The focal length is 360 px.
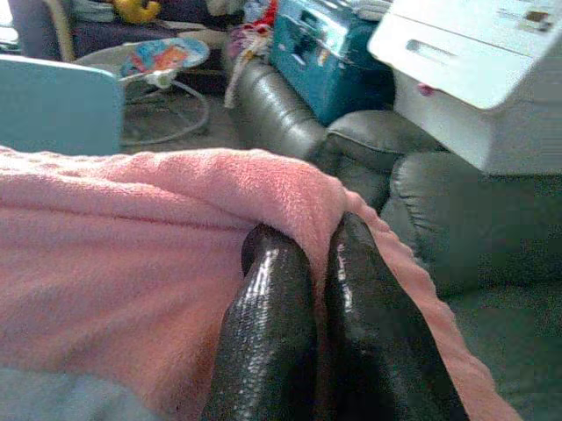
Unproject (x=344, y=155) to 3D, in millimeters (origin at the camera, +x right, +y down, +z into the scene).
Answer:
(138, -111, 771)

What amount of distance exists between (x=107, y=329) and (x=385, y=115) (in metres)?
0.75

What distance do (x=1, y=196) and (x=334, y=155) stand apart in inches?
29.02

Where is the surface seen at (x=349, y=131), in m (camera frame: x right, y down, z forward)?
(0.142, -0.158, 0.741)

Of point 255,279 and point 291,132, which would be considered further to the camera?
point 291,132

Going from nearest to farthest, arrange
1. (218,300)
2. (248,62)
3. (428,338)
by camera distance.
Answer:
1. (428,338)
2. (218,300)
3. (248,62)

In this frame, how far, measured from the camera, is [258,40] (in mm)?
1330

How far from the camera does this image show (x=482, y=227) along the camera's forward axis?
54.2cm

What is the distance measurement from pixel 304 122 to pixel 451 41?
0.44m

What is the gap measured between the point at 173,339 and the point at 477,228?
564 millimetres

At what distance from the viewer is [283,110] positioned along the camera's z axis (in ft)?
3.38

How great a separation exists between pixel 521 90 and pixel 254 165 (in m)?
0.53

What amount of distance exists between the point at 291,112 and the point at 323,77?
0.480ft

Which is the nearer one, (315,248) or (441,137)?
(315,248)

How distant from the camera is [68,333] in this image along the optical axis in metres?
0.08

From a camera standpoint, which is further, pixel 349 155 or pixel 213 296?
pixel 349 155

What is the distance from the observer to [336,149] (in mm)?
781

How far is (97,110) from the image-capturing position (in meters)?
0.53

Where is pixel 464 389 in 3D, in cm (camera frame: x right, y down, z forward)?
(4.4, 4.4, 8.6)

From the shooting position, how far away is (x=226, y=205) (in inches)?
3.66

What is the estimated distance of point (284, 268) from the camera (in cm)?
6.7

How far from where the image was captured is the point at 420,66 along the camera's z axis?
608mm

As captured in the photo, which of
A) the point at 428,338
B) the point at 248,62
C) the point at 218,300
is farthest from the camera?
the point at 248,62
